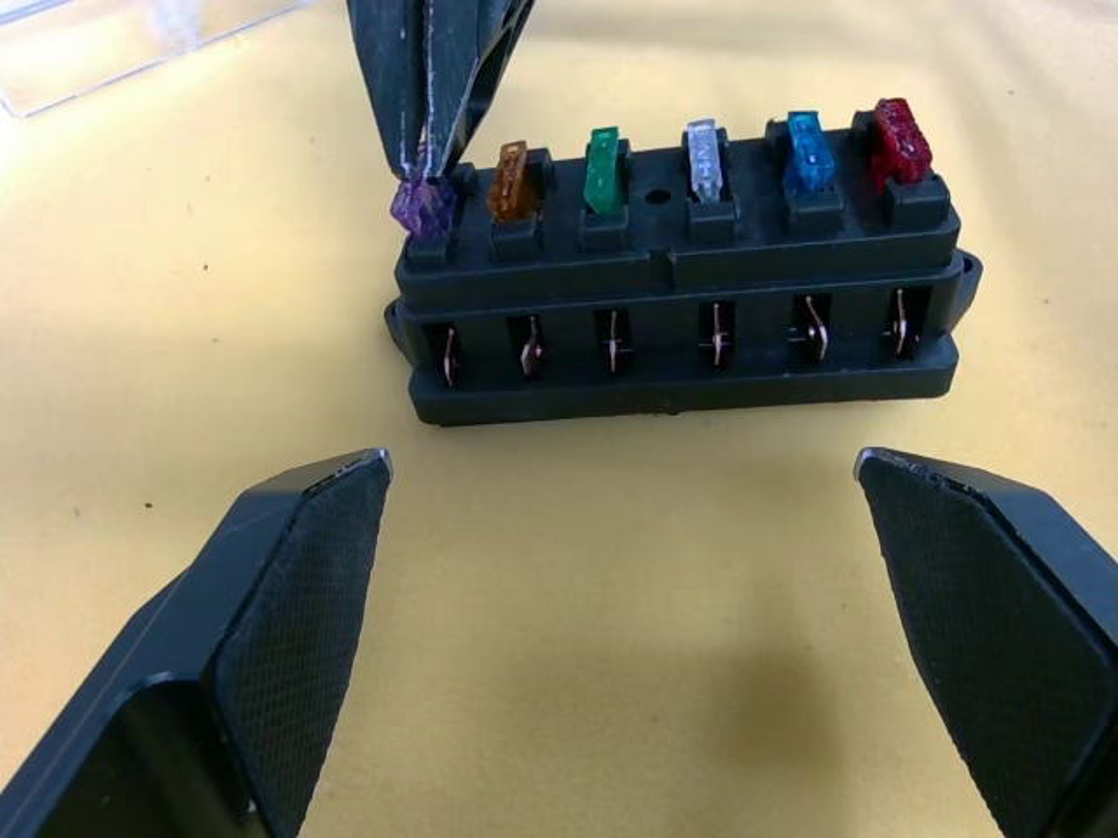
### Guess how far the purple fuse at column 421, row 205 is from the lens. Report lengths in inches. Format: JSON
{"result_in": 4.4}

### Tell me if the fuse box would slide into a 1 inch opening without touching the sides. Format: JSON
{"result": false}

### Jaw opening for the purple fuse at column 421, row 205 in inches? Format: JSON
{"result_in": 0.4}

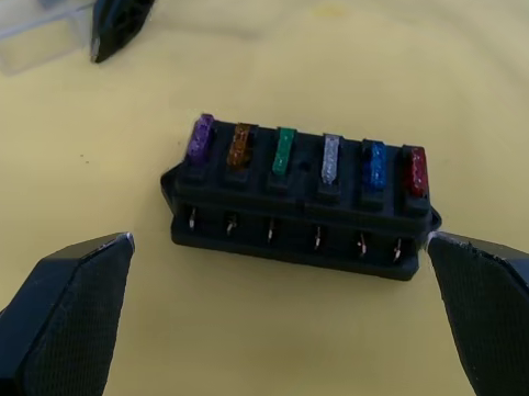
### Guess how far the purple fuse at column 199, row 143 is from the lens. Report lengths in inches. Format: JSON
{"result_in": 6.2}

